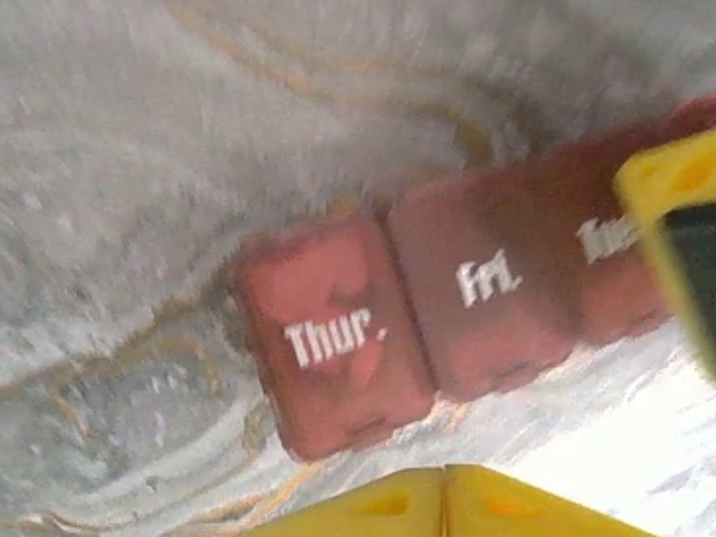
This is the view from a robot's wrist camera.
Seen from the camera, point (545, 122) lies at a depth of 163 mm.
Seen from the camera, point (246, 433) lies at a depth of 157 mm.
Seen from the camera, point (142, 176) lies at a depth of 150 mm.
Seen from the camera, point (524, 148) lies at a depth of 163 mm.
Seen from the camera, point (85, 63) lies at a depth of 146 mm.
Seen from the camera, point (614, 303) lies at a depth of 144 mm.
